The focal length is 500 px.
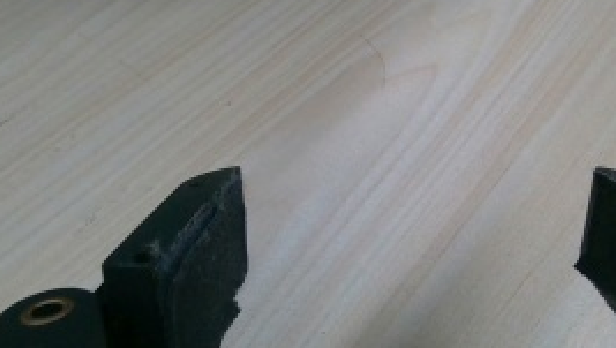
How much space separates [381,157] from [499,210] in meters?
0.046

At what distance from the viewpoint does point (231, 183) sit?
0.318 ft

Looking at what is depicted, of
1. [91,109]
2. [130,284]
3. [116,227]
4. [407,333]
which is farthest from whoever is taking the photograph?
[91,109]

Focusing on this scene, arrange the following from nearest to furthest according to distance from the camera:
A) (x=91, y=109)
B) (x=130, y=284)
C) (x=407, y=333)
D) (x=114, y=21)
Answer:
1. (x=130, y=284)
2. (x=407, y=333)
3. (x=91, y=109)
4. (x=114, y=21)

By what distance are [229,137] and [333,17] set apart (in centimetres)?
7.3

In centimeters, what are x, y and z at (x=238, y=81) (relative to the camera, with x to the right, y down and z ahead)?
(-2.7, -3.7, 20.6)

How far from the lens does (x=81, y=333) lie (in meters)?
0.066

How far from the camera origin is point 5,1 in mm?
242

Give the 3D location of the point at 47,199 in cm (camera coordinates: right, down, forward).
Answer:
(-9.0, 0.9, 18.7)

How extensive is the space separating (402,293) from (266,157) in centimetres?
6.9

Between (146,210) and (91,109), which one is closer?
(146,210)

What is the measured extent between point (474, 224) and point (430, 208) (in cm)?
1.6

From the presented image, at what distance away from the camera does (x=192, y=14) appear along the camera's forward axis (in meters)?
0.228

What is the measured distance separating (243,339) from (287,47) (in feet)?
0.391

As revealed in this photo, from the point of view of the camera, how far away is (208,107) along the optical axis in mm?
201

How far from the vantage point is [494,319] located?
14.8cm

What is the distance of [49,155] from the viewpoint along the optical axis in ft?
0.643

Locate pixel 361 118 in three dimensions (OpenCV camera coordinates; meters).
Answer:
(0.021, -0.021, 0.191)

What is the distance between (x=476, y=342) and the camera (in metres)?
0.145

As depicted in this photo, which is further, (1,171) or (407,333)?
(1,171)

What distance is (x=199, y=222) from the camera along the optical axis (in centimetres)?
8.3

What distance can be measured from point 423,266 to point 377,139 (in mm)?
51
